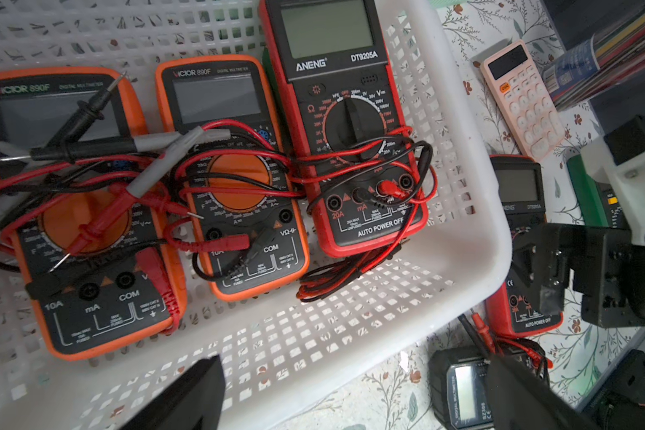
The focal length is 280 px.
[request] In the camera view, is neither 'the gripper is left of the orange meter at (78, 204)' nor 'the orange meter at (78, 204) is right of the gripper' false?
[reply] No.
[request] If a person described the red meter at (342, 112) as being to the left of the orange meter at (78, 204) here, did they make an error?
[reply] Yes.
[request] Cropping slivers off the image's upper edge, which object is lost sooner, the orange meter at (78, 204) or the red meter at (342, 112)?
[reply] The red meter.
